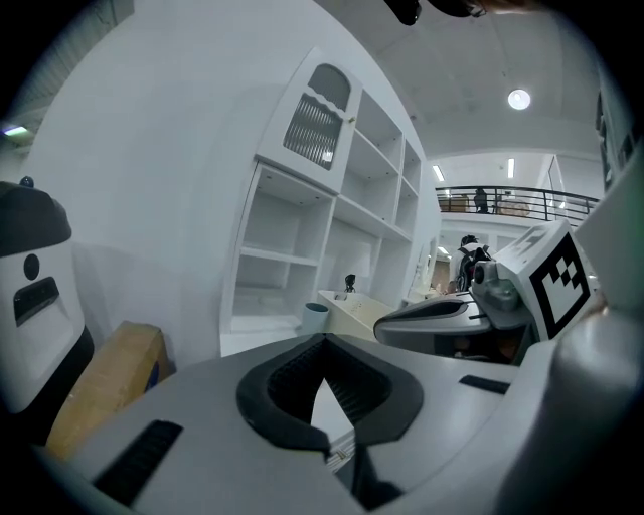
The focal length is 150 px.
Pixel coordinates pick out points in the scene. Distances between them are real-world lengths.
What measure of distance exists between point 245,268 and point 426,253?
2.048 meters

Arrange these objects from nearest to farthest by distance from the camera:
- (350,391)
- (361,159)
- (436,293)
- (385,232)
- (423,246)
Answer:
1. (350,391)
2. (361,159)
3. (385,232)
4. (423,246)
5. (436,293)

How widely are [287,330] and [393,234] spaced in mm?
786

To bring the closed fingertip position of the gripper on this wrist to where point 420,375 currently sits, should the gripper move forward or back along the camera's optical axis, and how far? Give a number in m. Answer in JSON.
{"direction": "back", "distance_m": 0.062}

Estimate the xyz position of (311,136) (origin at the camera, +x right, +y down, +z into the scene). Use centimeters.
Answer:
(-3.5, -39.7, 41.1)

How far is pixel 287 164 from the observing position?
386mm

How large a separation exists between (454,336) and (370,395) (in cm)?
8.0

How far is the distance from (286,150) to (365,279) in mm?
956

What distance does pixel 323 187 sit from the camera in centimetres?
47.7

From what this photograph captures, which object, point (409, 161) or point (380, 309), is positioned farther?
point (409, 161)

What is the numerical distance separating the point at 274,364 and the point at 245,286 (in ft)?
2.121

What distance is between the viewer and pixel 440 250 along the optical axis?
169.46 inches

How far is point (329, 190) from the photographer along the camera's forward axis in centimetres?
49.1

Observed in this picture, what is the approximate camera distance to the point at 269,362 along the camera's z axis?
6.3 cm

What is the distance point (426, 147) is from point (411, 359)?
17.961ft

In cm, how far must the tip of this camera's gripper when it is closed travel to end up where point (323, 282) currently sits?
77.5

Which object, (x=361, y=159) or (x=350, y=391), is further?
(x=361, y=159)

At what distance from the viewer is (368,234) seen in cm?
103.8

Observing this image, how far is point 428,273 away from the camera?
1988 millimetres

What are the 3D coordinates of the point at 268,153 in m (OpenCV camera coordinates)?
(-0.146, -0.287, 0.350)

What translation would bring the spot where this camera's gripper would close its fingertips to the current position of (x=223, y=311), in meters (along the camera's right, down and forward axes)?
(-0.280, 0.091, 0.257)

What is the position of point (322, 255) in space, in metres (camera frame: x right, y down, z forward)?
(0.001, -0.011, 0.527)

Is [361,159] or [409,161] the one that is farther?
[409,161]

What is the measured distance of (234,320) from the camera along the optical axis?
446 mm

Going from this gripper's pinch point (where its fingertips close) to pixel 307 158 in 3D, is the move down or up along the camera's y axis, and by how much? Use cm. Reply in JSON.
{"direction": "up", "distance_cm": 36.7}

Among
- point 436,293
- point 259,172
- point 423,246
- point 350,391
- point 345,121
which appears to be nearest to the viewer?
point 350,391

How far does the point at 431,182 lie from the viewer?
1.616m
